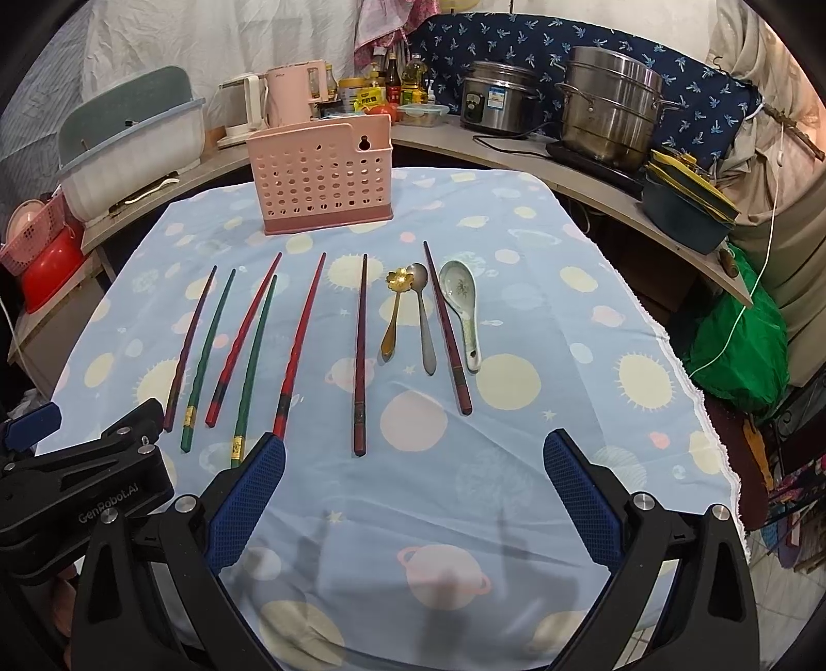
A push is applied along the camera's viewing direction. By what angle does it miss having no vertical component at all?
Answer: about 45°
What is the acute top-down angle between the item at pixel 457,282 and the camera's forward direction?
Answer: about 8°
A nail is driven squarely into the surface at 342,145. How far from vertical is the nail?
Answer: about 87°
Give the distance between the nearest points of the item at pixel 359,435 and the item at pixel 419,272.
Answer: about 4.3 centimeters
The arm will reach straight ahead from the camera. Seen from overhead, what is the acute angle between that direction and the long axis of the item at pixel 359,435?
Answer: about 2°
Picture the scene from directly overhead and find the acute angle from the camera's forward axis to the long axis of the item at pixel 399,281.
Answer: about 2°
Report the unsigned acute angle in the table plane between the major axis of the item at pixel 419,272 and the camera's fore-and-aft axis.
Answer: about 5°
